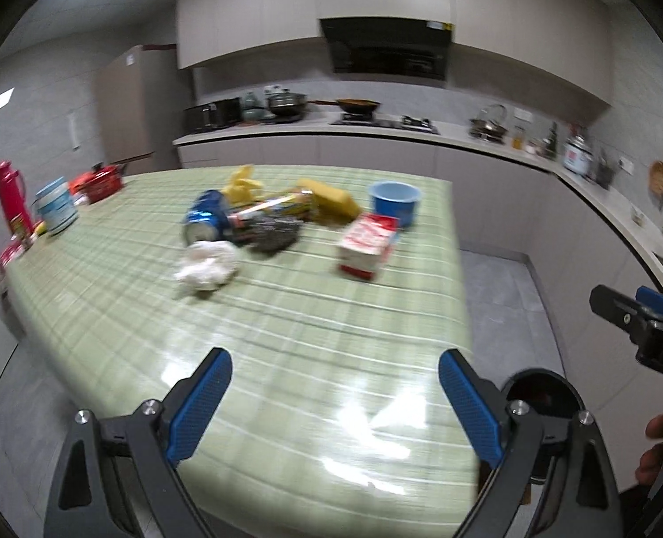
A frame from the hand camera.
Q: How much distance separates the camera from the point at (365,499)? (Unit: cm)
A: 12.7 cm
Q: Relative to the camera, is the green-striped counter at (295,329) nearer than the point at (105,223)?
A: yes
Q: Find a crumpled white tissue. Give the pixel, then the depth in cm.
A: (205,266), 29.0 cm
